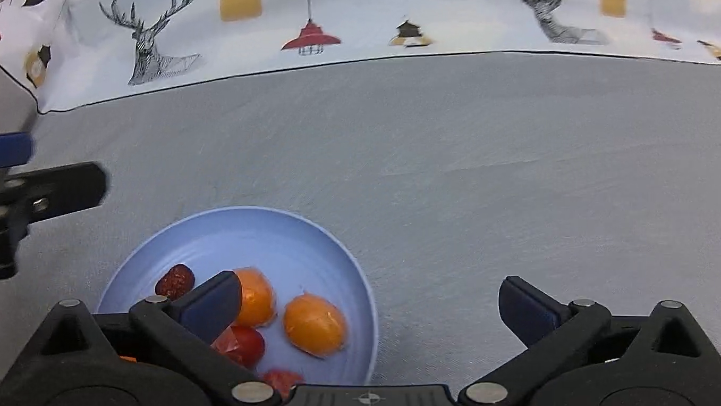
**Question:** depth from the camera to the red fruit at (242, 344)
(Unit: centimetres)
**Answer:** 22 centimetres

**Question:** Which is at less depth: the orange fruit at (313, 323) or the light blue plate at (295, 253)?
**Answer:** The orange fruit

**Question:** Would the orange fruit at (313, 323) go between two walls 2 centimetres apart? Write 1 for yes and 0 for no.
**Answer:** 0

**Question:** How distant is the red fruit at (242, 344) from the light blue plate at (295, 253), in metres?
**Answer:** 0.08 metres

